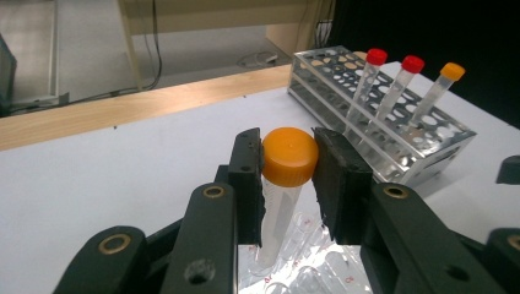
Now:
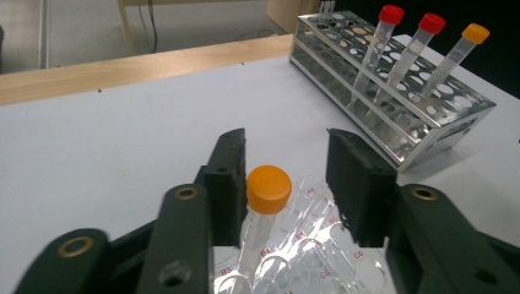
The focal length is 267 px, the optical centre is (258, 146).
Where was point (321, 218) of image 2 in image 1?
[317, 246]
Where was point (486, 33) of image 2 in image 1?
[461, 72]
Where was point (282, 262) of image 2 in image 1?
[283, 287]
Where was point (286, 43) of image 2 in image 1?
[284, 73]
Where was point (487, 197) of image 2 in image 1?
[475, 219]
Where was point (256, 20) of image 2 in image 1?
[256, 42]
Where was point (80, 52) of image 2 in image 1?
[88, 78]
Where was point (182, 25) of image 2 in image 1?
[185, 49]
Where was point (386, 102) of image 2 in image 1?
[377, 132]
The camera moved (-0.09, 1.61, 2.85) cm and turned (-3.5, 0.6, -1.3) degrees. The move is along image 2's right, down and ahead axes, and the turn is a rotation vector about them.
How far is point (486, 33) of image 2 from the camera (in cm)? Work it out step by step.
Same point in image 1: (461, 72)
Lens distortion: small
Without the rotation = (461, 72) rotated by (3.5, -0.6, 1.3) degrees = (462, 59)
Shift in y = 59 - 33 = 26 px
Pixels from centre = 59 - 146 = -87 px
Depth = (focal length * move down - pixels from centre * move ahead) / shift = (267 * 1.61 - (-87) * 2.85) / 26 = (429.87 - (-247.95)) / 26 = 677.82 / 26 = 26.1 cm
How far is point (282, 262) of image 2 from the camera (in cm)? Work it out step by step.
Same point in image 1: (283, 287)
Lens distortion: small
Without the rotation = (283, 287) rotated by (3.5, -0.6, 1.3) degrees = (277, 267)
Shift in x = 277 - 282 = -5 px, too small to triangulate
Depth by eye: about 21.2 cm
